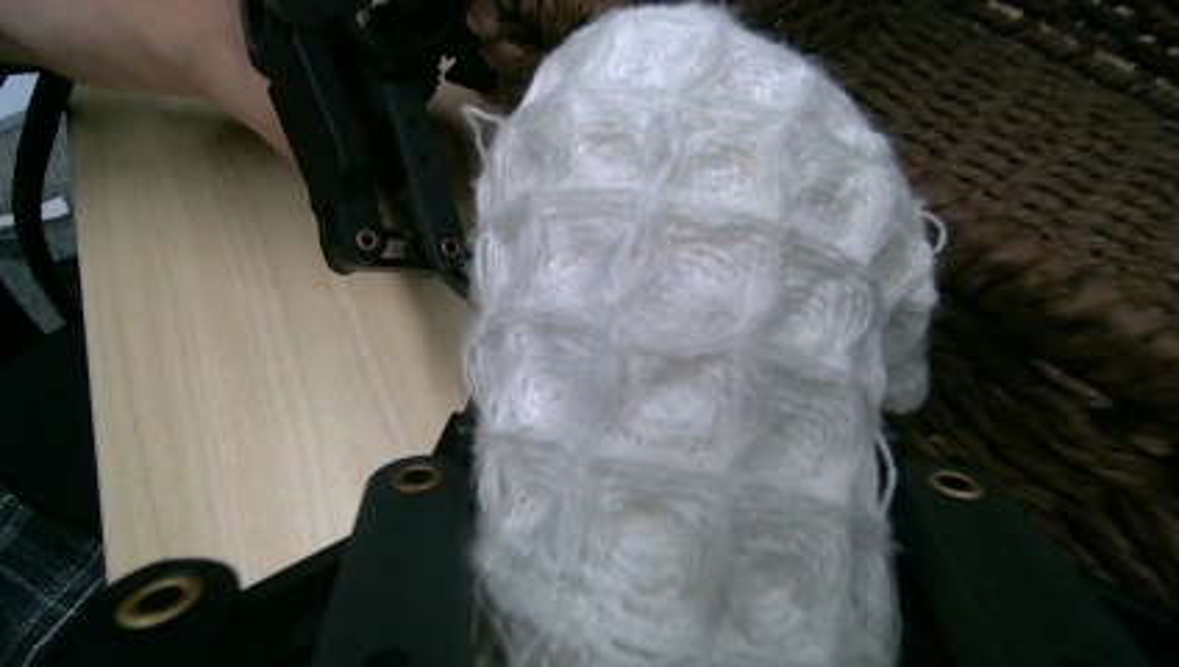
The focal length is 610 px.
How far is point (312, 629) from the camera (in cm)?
6.7
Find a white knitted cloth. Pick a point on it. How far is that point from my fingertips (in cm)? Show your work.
Where the fingertips would meet: at (636, 368), depth ~ 11.2 cm
White knitted cloth: at (679, 346), depth ~ 6.3 cm
Ahead = object depth - fingertip depth = 6.3 - 11.2 = -4.9 cm
Right of the fingertips ~ 0.1 cm
Down from the fingertips ~ -0.5 cm
Total distance = sqrt(ahead**2 + right**2 + down**2) = sqrt((-4.9)**2 + 0.1**2 + (-0.5)**2) = 4.9 cm
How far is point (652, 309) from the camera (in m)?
0.065
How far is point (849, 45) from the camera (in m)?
0.274
